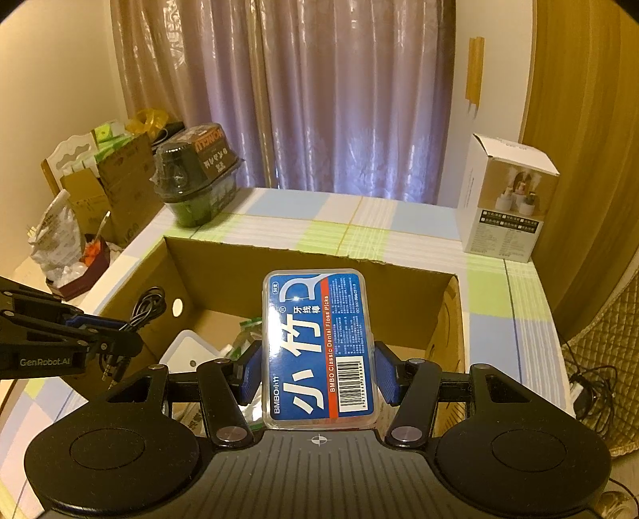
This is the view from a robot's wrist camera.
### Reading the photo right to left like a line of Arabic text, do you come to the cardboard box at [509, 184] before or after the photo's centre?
Before.

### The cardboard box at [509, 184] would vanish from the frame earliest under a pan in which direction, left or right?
Left.

